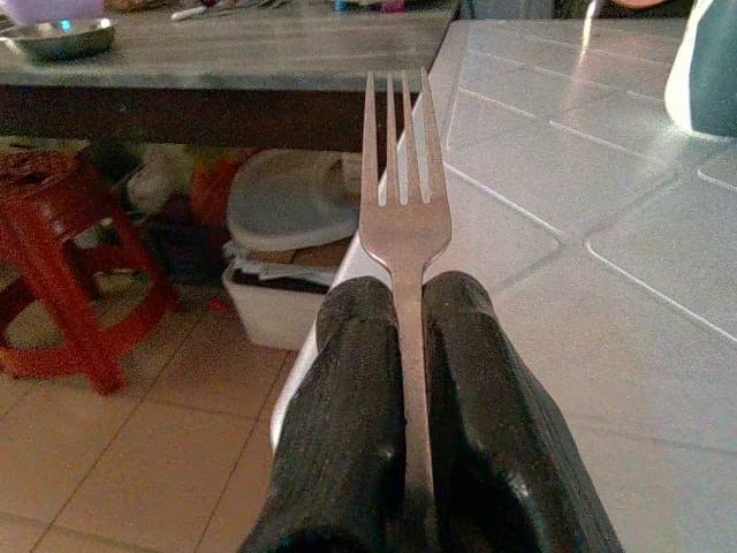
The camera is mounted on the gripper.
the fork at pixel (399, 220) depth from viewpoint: 0.124 m
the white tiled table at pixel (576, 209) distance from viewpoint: 0.231 m
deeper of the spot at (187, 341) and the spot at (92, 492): The spot at (187, 341)
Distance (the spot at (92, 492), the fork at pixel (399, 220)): 1.016 m
